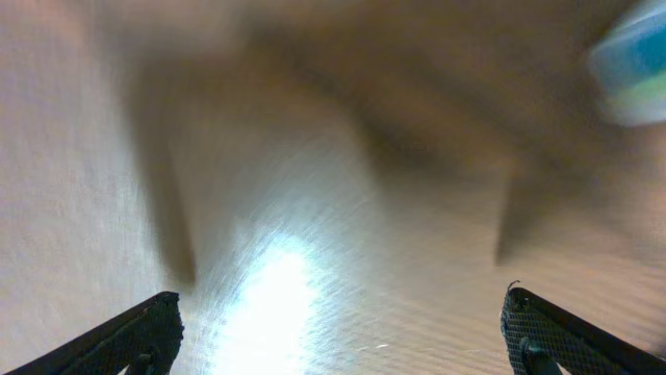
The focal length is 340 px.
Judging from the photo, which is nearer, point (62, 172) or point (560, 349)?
point (560, 349)

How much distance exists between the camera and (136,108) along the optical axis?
8.5cm

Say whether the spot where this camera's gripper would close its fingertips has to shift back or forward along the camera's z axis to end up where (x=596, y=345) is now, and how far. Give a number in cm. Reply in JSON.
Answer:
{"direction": "back", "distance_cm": 3.4}

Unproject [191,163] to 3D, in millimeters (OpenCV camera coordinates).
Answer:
(-39, -7, 92)

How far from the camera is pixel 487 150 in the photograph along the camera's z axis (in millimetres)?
96

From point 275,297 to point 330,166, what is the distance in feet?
0.155

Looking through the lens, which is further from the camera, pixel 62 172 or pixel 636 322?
pixel 636 322

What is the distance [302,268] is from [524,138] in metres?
0.076

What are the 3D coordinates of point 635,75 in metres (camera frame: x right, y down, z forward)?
(0.081, -0.030, 0.090)

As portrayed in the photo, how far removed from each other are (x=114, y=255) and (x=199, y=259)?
25 mm

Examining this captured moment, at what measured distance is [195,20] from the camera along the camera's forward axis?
0.079 m

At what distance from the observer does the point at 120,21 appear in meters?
0.078

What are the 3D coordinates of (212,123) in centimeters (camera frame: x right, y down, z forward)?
(-3.2, -1.7, 8.8)

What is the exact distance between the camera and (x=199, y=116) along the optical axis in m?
0.087

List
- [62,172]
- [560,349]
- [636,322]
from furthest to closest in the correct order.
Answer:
[636,322] > [62,172] > [560,349]

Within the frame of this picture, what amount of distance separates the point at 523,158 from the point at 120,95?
11.0cm

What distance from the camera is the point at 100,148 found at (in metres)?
0.088

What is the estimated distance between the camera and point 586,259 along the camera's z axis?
112 mm

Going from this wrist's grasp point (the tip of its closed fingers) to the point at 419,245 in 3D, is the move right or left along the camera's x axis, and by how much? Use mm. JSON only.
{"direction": "right", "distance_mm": 27}

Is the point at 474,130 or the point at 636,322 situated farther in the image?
the point at 636,322

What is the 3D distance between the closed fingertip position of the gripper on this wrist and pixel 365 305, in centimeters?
2.1

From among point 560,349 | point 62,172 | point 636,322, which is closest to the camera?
point 560,349

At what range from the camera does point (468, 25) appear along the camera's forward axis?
0.083m

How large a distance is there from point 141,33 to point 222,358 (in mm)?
103

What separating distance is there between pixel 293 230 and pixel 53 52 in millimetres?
74

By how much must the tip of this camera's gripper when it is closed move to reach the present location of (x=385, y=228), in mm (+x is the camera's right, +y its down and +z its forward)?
(16, -21, 8)

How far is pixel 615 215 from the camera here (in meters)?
0.107
